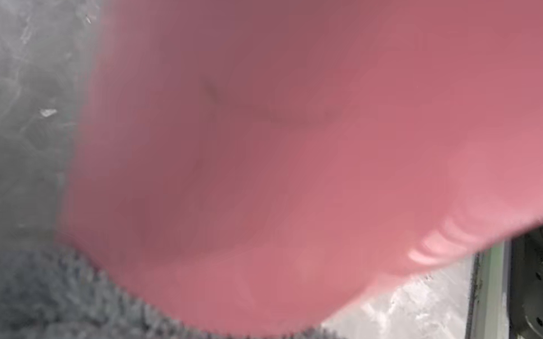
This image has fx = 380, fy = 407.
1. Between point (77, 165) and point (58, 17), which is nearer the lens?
Point (77, 165), I think.
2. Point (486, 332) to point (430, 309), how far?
Just about 4.6 centimeters.
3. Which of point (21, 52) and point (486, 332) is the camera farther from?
Point (486, 332) is further.
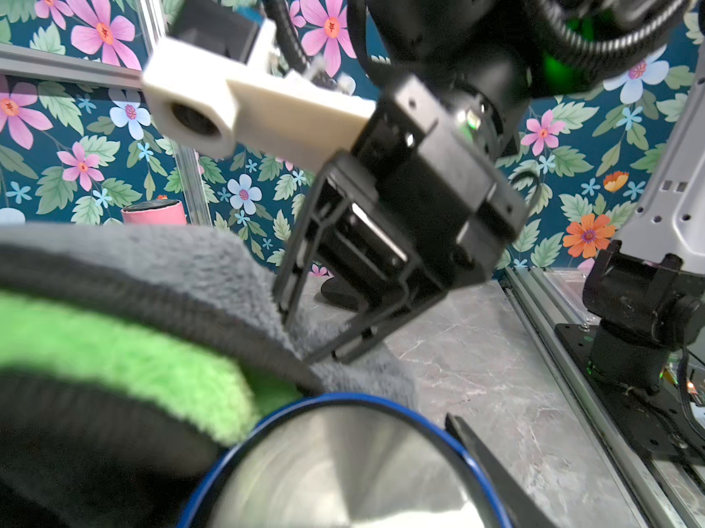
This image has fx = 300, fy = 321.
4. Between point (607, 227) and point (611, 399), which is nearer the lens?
Point (611, 399), I think.
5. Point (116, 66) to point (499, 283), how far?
Just about 79.4 centimeters.
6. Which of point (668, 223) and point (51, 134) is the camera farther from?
Point (51, 134) is further.
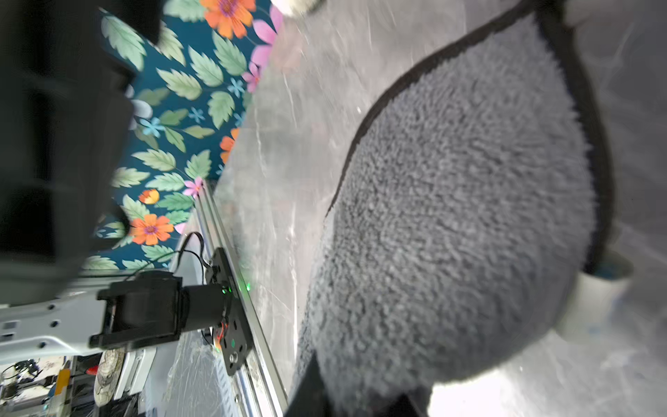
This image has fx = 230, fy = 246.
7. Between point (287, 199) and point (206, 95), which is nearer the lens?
Point (287, 199), I think.
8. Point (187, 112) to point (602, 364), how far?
Just about 66.1 centimeters.
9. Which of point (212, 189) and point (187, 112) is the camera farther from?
Point (212, 189) is further.
